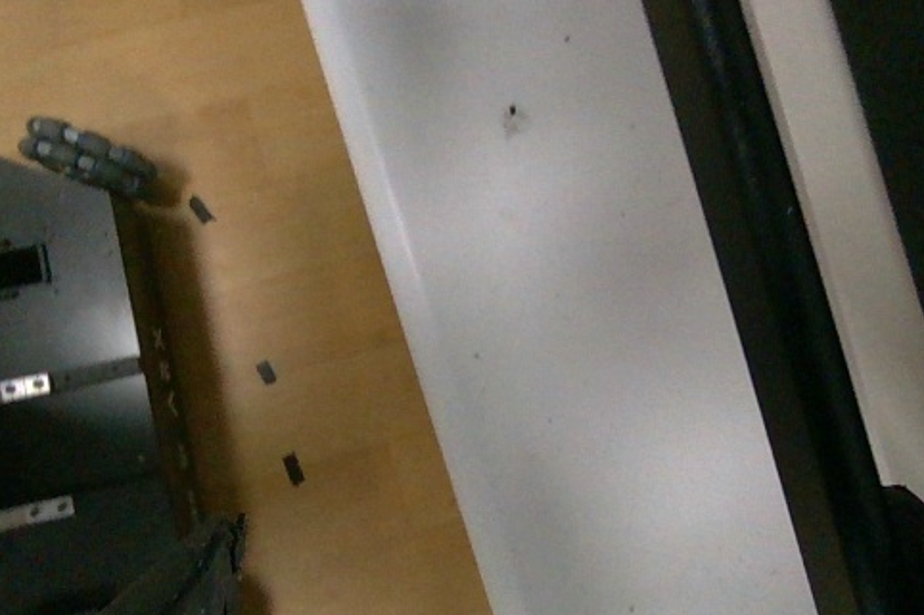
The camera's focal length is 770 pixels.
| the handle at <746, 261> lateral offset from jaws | Right 1.0 inches |
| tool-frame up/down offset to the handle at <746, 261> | Up 1.3 inches |
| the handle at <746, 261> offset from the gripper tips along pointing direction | 0.3 inches |
